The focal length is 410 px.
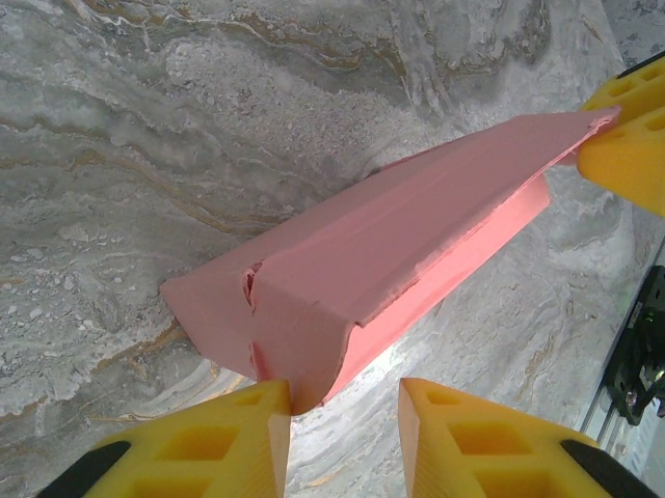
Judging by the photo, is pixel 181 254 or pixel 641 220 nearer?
pixel 181 254

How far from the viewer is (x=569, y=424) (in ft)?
1.189

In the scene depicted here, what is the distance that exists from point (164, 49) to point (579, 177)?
40.5 centimetres

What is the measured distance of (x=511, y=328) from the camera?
1.083 ft

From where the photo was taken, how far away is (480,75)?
0.344 m

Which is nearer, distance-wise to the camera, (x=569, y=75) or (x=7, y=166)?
(x=7, y=166)

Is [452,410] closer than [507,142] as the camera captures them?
Yes

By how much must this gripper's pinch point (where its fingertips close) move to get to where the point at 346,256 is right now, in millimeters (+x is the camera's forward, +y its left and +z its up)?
(7, -1, 33)

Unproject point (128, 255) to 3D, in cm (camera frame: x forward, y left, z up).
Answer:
(18.2, 9.4, -0.3)

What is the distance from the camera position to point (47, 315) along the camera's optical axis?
6.42 inches

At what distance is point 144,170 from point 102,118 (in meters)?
0.028

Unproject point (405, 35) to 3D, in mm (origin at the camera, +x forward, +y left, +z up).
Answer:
(298, -50, 157)

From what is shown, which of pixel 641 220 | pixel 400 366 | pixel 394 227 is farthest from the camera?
pixel 641 220

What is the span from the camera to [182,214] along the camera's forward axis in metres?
0.197

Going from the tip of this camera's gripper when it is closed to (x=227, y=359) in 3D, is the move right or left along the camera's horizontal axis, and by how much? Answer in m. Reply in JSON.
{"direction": "left", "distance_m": 0.046}

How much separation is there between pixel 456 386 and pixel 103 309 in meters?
0.229

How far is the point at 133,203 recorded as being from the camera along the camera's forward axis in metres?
0.185

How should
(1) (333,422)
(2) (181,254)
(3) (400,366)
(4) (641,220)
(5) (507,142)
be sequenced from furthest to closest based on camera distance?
(4) (641,220) → (3) (400,366) → (1) (333,422) → (2) (181,254) → (5) (507,142)

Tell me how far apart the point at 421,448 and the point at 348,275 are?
0.038m

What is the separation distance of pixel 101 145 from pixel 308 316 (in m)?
0.149

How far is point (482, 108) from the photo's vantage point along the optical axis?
0.340 metres

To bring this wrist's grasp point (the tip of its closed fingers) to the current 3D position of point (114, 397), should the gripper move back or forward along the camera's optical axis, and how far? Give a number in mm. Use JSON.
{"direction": "forward", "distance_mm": 80}

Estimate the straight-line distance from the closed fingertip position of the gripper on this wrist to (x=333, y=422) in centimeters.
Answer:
15.1

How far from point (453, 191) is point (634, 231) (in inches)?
19.13

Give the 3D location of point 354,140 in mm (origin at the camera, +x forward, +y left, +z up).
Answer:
(261, -11, 70)

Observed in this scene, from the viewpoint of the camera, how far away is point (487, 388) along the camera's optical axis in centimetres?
30.6

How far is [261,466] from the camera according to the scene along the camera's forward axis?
6.4 cm
